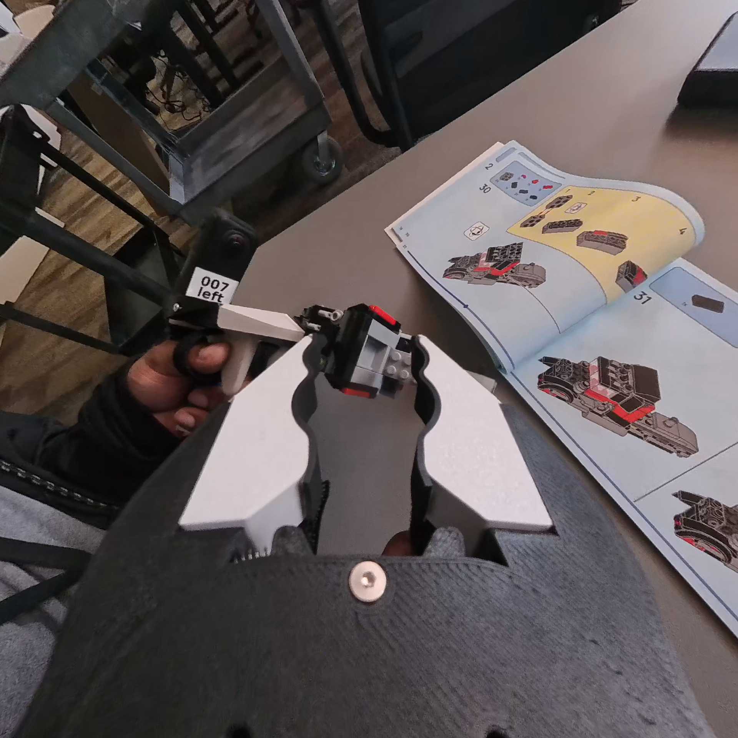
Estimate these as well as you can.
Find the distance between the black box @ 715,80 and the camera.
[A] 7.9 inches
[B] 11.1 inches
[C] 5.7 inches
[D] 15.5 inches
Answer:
A
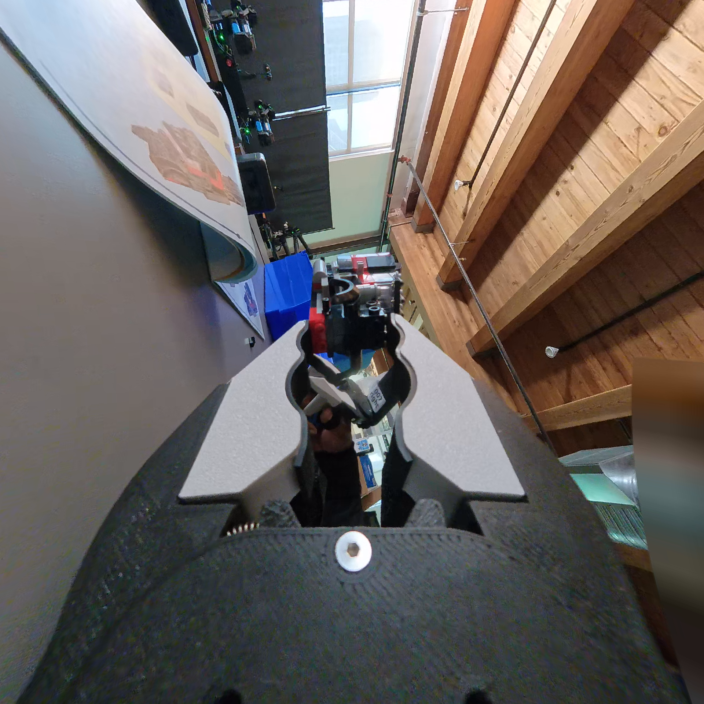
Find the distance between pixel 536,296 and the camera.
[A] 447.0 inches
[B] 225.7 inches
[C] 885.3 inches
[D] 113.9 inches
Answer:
D
